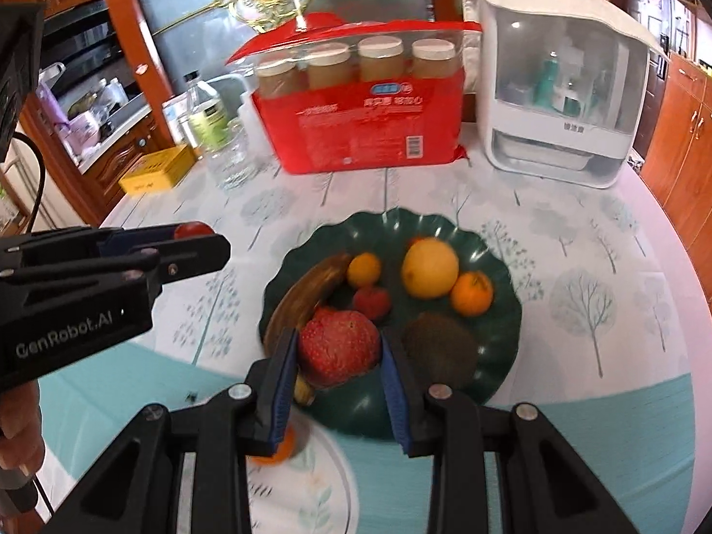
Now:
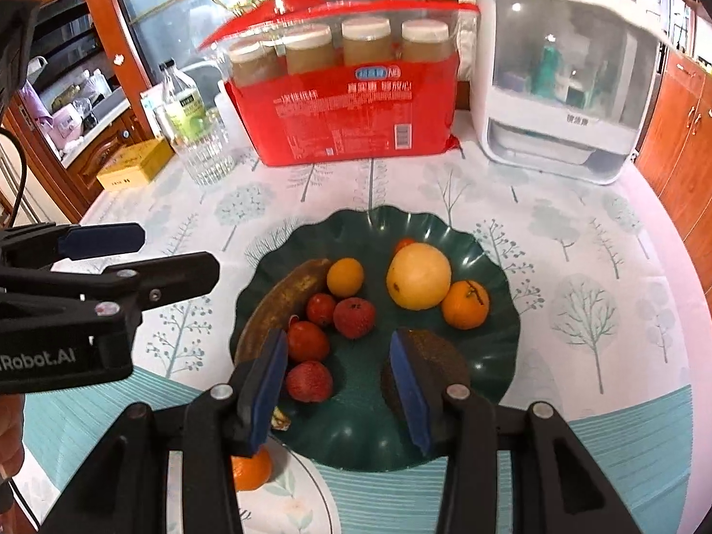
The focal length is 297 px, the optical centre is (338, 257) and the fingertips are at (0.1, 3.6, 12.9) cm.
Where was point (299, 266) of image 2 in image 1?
[321, 260]
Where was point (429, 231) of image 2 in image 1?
[439, 230]
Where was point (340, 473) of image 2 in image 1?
[360, 446]
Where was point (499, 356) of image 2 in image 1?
[503, 340]
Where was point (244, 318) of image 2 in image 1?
[271, 307]
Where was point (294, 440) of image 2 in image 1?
[319, 413]
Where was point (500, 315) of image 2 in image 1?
[503, 304]
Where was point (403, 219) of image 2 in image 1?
[415, 220]
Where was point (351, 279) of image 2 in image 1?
[368, 271]
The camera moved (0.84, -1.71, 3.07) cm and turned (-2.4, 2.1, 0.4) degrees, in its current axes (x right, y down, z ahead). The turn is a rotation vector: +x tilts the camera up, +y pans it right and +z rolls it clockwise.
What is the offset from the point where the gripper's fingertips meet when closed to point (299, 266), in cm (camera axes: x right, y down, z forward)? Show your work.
Same point in image 1: (321, 260)
Lens distortion: small
Without the rotation = (321, 260) rotated by (2.4, -2.1, -0.4) degrees = (310, 248)
Shift in y = 248 - 266 = -18 px
Pixels from centre = 248 - 257 = -9 px
Depth = (focal length * move down - pixels from centre * move ahead) / shift = (297 * (-1.71) - (-9) * 3.07) / (-18) = (-507.87 - (-27.63)) / (-18) = -480.24 / (-18) = 26.7 cm
Right of the camera = (x - centre x) * depth / focal length = (299 - 338) * 26.7 / 297 = -3.5 cm
Down from the camera = (y - centre y) * depth / focal length = (266 - 257) * 26.7 / 297 = 0.8 cm
Offset = (right, down, depth) - fingertips = (-3.5, 0.8, 26.7) - (0.1, 3.6, 12.9) = (-3.6, -2.8, 13.8) cm
If I closed now, would that point be between the fingertips? no
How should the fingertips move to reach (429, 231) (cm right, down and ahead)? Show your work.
Same point in image 1: (439, 230)
Lens distortion: small
Without the rotation = (439, 230) rotated by (2.4, -2.1, -0.4) degrees = (427, 217)
Shift in y = 217 - 231 = -14 px
Pixels from centre = 217 - 257 = -40 px
Depth = (focal length * move down - pixels from centre * move ahead) / shift = (297 * (-1.71) - (-40) * 3.07) / (-14) = (-507.87 - (-122.8)) / (-14) = -385.07 / (-14) = 27.5 cm
Right of the camera: about 8.8 cm
Down from the camera: about -2.5 cm
Offset = (right, down, depth) - fingertips = (8.8, -2.5, 27.5) - (0.1, 3.6, 12.9) = (8.7, -6.1, 14.6) cm
If I closed now, would that point be between the fingertips? no
